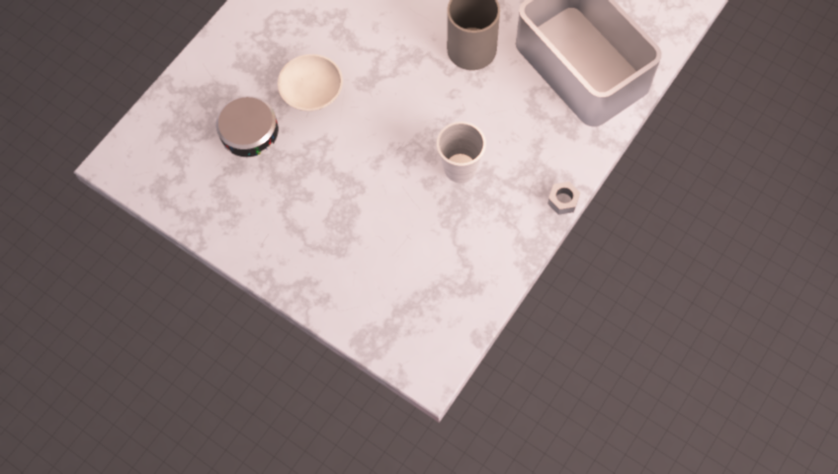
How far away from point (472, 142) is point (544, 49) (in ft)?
0.554

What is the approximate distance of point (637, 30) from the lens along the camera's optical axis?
1.453 metres

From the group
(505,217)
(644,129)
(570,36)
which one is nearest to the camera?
(505,217)

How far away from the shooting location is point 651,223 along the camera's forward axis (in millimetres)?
2396

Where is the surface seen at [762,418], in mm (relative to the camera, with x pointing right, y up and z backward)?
(732, -386, -2218)

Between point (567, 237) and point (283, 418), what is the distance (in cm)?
75.8

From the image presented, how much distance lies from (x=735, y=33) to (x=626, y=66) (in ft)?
3.918

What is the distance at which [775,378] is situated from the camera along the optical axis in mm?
2250

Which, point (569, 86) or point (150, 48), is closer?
point (569, 86)

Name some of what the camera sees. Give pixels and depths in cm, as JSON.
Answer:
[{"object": "bin", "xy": [592, 51], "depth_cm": 153.7}, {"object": "can", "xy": [247, 126], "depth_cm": 146.5}]

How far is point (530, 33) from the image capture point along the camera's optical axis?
147.2 cm

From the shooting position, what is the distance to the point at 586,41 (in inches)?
60.78

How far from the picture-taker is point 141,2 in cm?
266.1

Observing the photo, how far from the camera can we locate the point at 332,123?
1.504 m

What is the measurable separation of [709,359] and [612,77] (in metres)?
0.968

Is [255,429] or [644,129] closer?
[255,429]

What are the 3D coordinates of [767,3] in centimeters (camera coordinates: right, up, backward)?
(87.6, 58.8, -261.9)

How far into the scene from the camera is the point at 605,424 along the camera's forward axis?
222.1 centimetres
